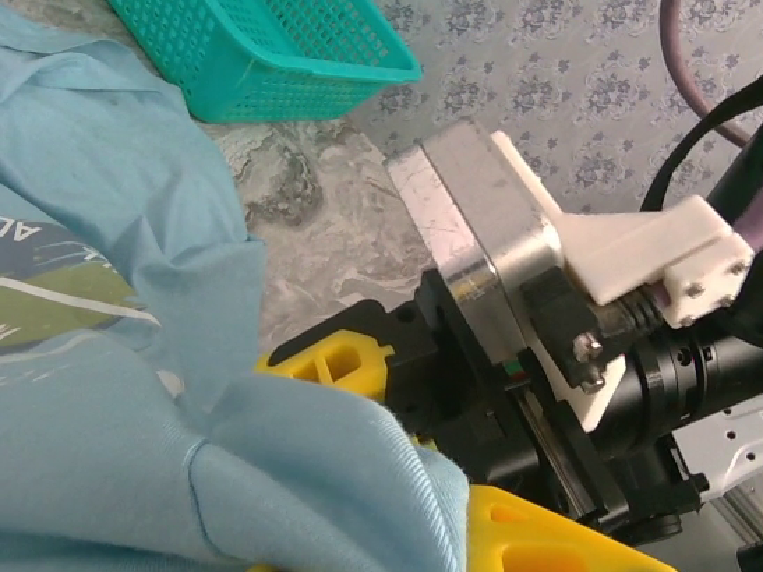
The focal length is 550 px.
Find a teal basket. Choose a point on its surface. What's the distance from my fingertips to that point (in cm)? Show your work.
Where the fingertips would meet: pixel (460, 519), depth ≈ 9.3 cm
Teal basket: pixel (255, 48), depth ≈ 38.0 cm
Forward = object depth - fingertip depth = 38.0 - 9.3 = 28.7 cm
Right of the fingertips ≈ -13.9 cm
Down from the fingertips ≈ -22.1 cm
Distance = √(forward² + right² + down²) = √(28.7² + (-13.9)² + (-22.1)²) = 38.8 cm
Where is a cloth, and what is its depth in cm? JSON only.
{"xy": [162, 466], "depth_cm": 7.2}
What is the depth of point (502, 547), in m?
0.070
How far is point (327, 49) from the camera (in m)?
0.605
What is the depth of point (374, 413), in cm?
7.3
